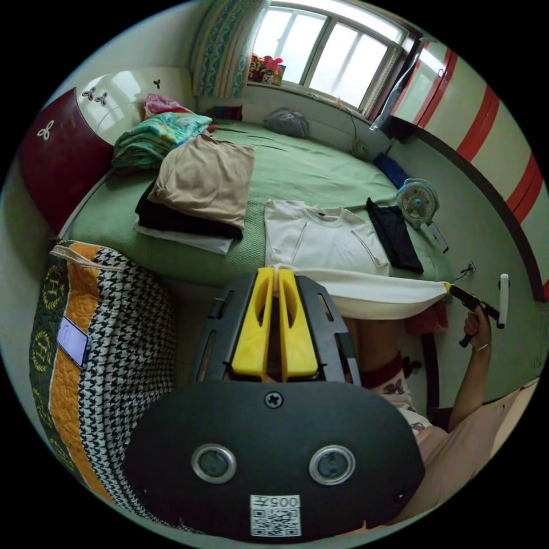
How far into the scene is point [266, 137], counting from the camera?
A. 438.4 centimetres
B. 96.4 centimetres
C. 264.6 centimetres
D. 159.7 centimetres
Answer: B.
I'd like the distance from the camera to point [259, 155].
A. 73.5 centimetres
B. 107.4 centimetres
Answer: A.
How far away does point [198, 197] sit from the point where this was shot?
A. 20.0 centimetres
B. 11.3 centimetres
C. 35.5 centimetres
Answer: C.
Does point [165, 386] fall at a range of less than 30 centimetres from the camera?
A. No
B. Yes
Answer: A.
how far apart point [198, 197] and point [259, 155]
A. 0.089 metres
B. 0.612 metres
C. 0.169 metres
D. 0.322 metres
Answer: B.
